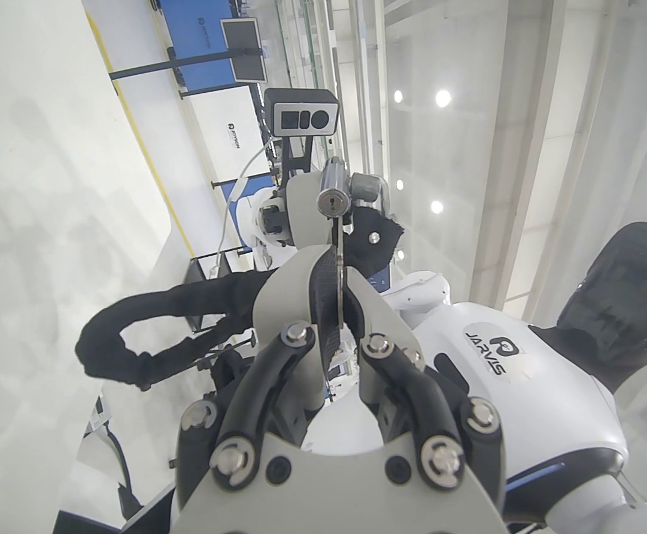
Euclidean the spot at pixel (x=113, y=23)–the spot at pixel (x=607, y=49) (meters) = 4.03
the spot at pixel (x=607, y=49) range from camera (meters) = 2.13
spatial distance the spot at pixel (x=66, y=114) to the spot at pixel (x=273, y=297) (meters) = 0.46
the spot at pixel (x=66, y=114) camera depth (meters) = 0.36
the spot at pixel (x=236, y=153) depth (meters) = 3.52
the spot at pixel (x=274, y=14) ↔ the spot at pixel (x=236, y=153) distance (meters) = 2.06
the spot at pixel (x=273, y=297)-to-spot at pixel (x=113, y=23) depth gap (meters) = 1.88
